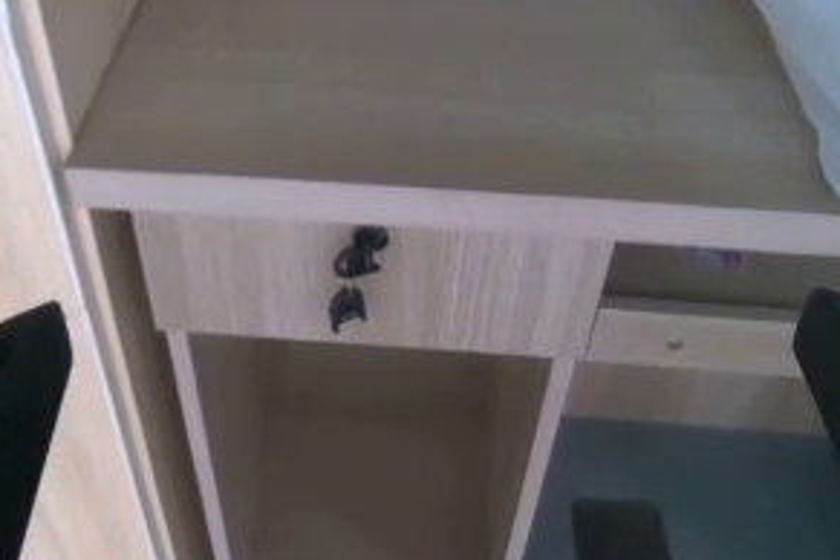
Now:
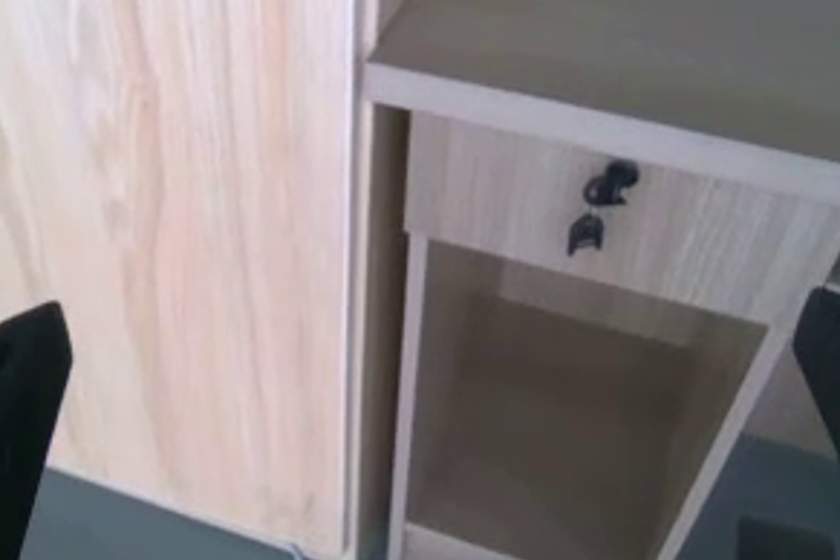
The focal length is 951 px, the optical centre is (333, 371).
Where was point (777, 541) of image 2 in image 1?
[609, 519]
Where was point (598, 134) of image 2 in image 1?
[336, 206]
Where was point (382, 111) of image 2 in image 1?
[98, 215]
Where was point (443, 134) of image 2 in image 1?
[171, 229]
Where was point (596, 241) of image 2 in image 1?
[359, 311]
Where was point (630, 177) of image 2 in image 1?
[380, 241]
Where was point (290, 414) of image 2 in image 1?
[84, 530]
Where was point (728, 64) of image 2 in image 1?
[456, 102]
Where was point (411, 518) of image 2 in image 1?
out of view
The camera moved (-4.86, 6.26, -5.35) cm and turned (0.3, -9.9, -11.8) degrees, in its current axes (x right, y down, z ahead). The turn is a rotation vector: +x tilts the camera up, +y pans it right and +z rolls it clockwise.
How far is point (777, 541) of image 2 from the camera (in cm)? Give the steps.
Match in image 1: (609, 519)
Lens distortion: small
Without the rotation = (609, 519) rotated by (-0.3, 9.9, 11.8) degrees = (757, 609)
Parallax in y = 609 - 541 = 68 px
Pixels from centre = 609 - 371 = 238 px
Depth = (focal length * move down - pixels from centre * move ahead) / parallax = (951 * 6.26 - 238 * (-5.35)) / 68 = (5953.26 - (-1273.3)) / 68 = 7226.56 / 68 = 106.3 cm
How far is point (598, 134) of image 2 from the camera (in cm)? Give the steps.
Match in image 1: (336, 206)
Lens distortion: small
Without the rotation = (336, 206) rotated by (-0.3, 9.9, 11.8) degrees = (535, 229)
Parallax in y = 229 - 134 = 95 px
Pixels from centre = 229 - 371 = -142 px
Depth = (focal length * move down - pixels from centre * move ahead) / parallax = (951 * 6.26 - (-142) * (-5.35)) / 95 = (5953.26 - 759.7) / 95 = 5193.56 / 95 = 54.7 cm
